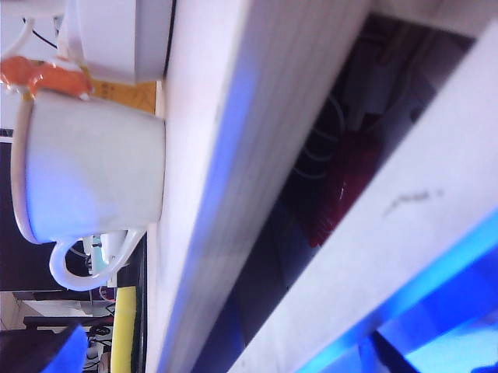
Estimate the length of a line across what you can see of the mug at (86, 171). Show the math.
Physical size ≈ 13.2 cm
Opposite edges: (78, 290), (92, 98)
Apparent size = √((92 − 78)² + (290 − 98)²) = 193 px
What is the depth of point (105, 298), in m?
1.305
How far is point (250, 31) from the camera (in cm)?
6.5
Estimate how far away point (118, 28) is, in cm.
19.4
